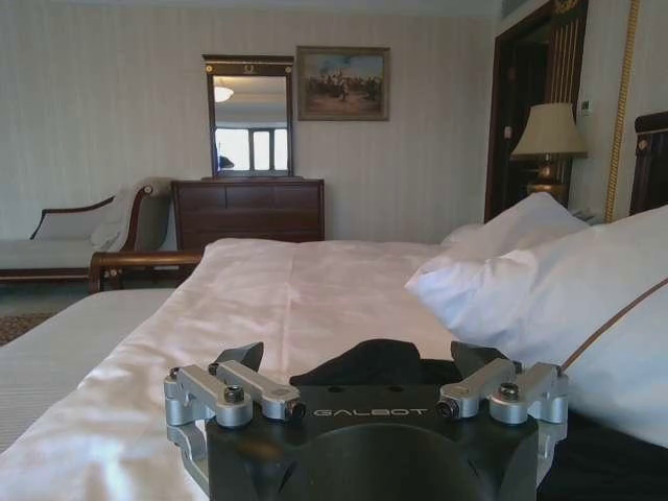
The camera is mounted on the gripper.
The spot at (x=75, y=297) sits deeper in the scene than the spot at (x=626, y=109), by 0.81m.
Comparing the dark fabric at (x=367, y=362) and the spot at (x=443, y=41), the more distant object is the spot at (x=443, y=41).
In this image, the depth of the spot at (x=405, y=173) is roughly 3.74m.
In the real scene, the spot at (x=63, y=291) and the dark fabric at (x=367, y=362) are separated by 3.47m, point to point.
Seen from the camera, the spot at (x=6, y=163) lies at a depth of 3.35m.
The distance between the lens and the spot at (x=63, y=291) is 3.16m.
